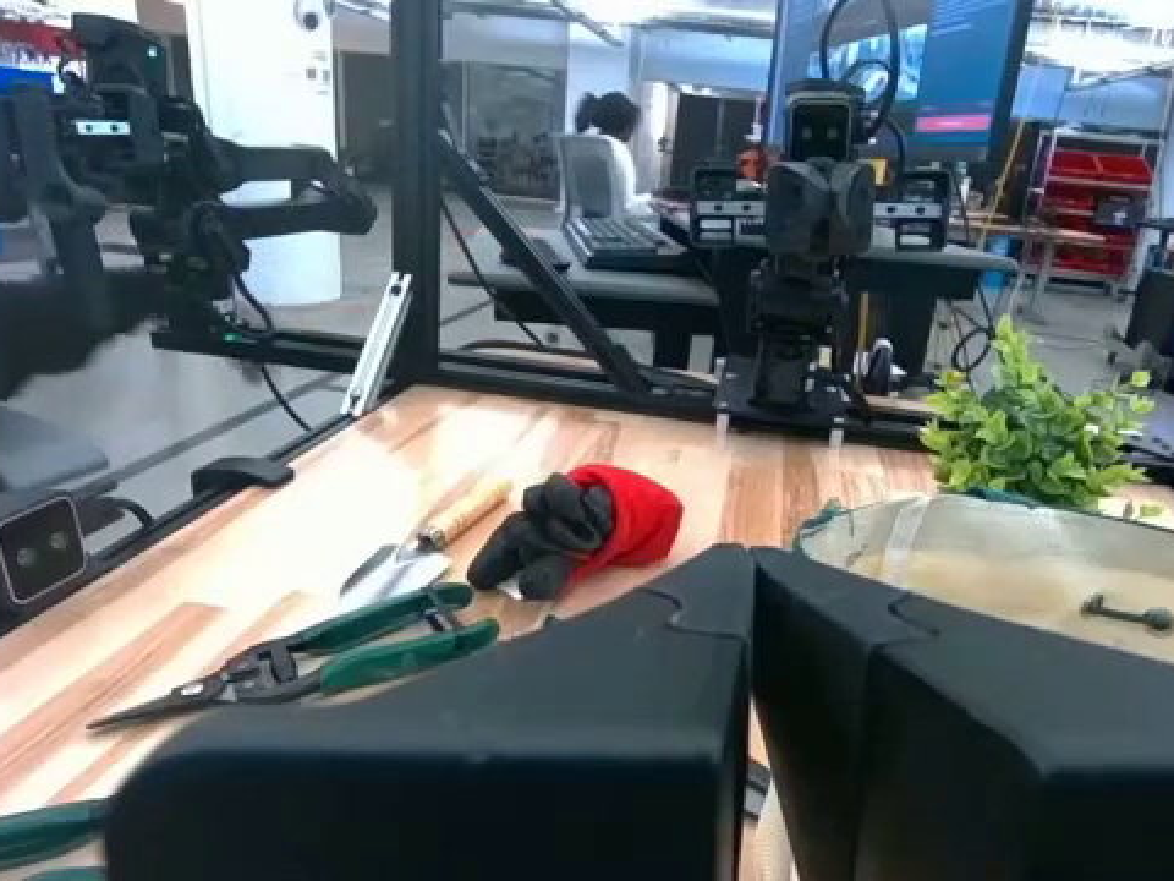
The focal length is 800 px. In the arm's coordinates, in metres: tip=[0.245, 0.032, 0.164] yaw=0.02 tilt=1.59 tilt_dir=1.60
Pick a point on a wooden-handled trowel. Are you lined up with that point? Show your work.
Wooden-handled trowel: pixel (404, 566)
Spot straight below the gripper: below the picture
Offset right in the picture ~ -0.149 m
Offset up in the picture ~ 0.312 m
Picture right, in the arm's axes = (cos(yaw), sin(yaw)) = (cos(0.02), sin(0.02)) = (1.000, 0.020)
Picture up, in the arm's axes = (-sin(yaw), cos(yaw)) = (-0.020, 1.000)
Move = offset right * picture right + offset up * picture up = -0.149 * (1.000, 0.020) + 0.312 * (-0.020, 1.000) = (-0.155, 0.309) m
New position = tip + move = (0.245, 0.032) + (-0.155, 0.309) = (0.090, 0.341) m
Distance to move = sqrt((-0.155)**2 + 0.309**2) = 0.346 m
Lined up (within 0.02 m)? 0.346 >= 0.02, so no
